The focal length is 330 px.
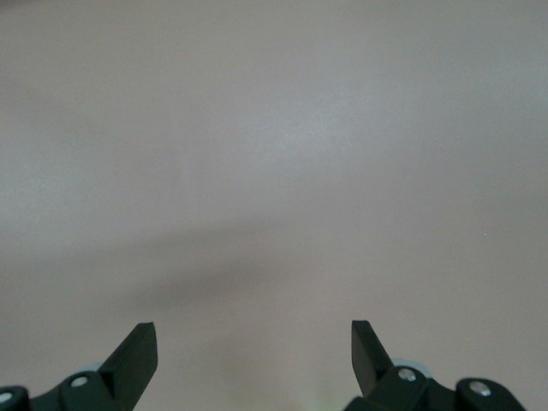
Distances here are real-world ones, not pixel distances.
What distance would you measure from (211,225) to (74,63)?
0.39 meters

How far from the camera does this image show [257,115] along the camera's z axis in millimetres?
618

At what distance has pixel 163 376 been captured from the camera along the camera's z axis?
26.78 inches

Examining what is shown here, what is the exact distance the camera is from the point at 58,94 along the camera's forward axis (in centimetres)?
60.5

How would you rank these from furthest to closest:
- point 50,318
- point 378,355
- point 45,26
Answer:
point 50,318, point 45,26, point 378,355

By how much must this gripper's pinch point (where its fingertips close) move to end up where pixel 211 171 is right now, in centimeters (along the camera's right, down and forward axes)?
(-11.1, -12.7, 46.6)

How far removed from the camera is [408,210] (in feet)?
2.13

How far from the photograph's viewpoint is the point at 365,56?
1.995 feet

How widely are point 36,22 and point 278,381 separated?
825mm

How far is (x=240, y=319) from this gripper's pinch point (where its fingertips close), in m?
0.54

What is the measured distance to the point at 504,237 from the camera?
660 millimetres

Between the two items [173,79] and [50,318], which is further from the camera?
[50,318]

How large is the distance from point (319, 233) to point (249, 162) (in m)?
0.19

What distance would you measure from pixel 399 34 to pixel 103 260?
0.71m

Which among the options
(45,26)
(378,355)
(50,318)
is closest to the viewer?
(378,355)

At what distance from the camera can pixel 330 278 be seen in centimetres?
66.3

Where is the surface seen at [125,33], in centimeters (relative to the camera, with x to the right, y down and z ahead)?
(-27.2, -31.3, 59.3)

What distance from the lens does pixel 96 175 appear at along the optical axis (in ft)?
2.05

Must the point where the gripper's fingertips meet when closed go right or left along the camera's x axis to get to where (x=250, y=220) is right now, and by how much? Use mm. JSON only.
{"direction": "left", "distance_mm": 39}

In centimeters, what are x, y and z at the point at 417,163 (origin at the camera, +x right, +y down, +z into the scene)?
(27.2, -8.3, 63.6)

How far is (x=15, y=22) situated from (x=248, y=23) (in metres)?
0.41

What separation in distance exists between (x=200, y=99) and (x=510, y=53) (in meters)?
0.58

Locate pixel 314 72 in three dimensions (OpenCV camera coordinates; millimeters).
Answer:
(71, -248, 610)

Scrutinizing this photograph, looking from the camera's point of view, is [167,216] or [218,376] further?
[218,376]

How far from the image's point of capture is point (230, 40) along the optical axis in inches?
23.57

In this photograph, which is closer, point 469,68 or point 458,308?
point 469,68

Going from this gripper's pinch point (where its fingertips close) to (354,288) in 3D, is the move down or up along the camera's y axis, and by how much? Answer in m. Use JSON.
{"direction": "down", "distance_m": 0.106}
